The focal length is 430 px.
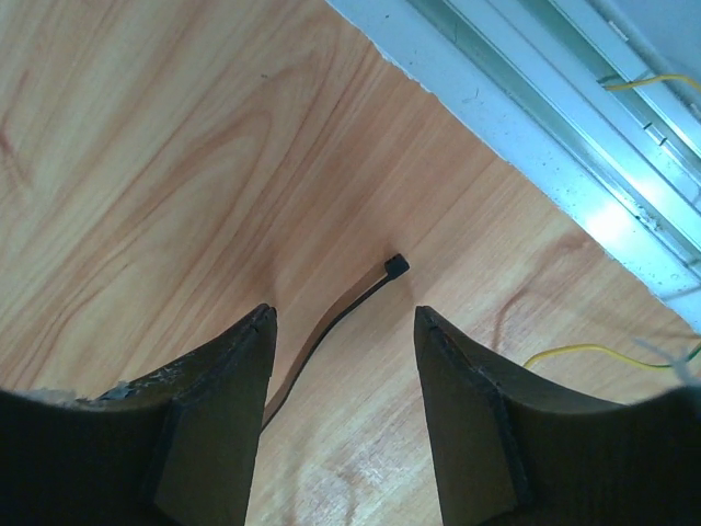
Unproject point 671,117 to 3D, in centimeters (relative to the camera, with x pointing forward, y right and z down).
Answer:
(19.0, 14.6, -6.4)

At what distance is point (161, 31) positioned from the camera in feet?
0.436

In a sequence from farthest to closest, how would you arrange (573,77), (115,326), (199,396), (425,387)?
(573,77)
(115,326)
(425,387)
(199,396)

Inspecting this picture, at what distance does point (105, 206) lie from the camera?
147mm

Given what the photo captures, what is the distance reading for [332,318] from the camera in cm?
15.8

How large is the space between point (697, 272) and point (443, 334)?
0.138 metres

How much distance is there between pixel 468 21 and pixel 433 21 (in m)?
0.012

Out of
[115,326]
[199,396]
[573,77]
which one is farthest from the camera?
[573,77]

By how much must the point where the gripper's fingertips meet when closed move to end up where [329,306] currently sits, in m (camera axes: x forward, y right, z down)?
(0.008, 0.000, -0.003)

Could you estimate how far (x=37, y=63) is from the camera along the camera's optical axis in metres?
0.135

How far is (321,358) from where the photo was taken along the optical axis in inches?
6.40

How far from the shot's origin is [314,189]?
14.6 centimetres

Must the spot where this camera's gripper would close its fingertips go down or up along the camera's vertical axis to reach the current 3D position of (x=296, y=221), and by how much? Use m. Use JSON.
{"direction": "up", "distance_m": 0.033}

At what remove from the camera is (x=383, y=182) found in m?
0.146

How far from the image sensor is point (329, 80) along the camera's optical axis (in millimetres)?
138

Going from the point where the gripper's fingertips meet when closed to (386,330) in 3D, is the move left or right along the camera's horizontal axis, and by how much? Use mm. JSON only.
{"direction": "right", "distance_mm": 21}

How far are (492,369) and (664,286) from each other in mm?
136

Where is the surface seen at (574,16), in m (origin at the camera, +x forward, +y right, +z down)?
(0.177, 0.096, -0.102)

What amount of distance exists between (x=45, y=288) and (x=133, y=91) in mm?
78

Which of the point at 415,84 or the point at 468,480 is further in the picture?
the point at 415,84

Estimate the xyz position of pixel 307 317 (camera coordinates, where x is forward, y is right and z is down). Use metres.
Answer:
(0.158, -0.015, 0.021)

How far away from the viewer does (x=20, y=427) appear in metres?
0.040

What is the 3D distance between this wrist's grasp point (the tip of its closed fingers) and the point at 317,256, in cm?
2.1

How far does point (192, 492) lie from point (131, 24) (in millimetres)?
135

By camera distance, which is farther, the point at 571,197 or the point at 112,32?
the point at 571,197

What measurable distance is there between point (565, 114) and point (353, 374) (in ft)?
0.418
